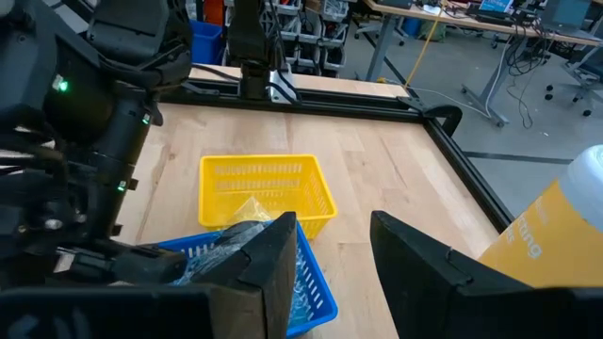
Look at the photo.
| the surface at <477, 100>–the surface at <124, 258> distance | 132.7 inches |
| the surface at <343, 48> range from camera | 86.4 inches |
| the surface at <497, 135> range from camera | 101.5 inches |
